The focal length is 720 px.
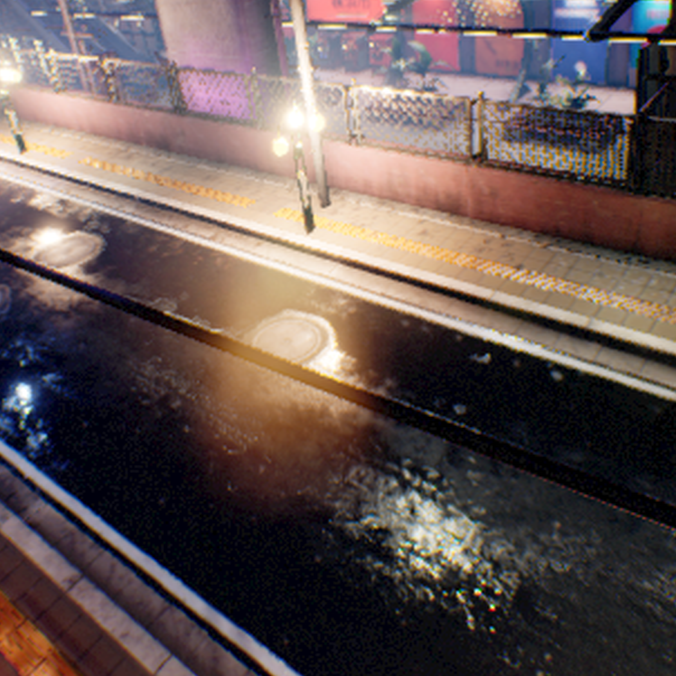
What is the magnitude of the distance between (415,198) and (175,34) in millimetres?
8277

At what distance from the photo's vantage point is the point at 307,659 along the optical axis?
7.11m

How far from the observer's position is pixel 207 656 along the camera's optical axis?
7189 mm

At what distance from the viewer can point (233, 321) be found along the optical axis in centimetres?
1132

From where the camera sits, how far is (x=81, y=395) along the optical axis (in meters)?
10.3

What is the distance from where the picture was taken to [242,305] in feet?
38.2

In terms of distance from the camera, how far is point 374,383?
9845 mm

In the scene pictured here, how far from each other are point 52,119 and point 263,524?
51.2 ft

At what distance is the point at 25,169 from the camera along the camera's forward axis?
17.6 m

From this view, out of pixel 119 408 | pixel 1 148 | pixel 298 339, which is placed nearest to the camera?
pixel 119 408

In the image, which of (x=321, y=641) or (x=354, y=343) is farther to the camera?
(x=354, y=343)

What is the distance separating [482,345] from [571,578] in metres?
3.49

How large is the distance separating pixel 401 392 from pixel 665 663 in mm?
3959

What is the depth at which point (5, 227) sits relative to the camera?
49.3ft

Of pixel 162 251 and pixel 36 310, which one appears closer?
pixel 36 310

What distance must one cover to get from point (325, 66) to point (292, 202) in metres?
29.4

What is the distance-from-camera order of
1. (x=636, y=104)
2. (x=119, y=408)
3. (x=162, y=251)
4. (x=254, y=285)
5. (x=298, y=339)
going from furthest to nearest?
(x=636, y=104) > (x=162, y=251) > (x=254, y=285) > (x=298, y=339) > (x=119, y=408)

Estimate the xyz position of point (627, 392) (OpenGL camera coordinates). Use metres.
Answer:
(3.49, -0.58, -9.25)

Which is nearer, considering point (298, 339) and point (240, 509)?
point (240, 509)

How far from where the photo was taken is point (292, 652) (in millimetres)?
7167

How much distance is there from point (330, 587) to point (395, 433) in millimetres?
2120

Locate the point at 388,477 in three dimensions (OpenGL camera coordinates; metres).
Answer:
(0.54, -1.50, -8.60)

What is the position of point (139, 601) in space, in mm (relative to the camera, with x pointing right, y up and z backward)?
(-2018, -2560, -7696)
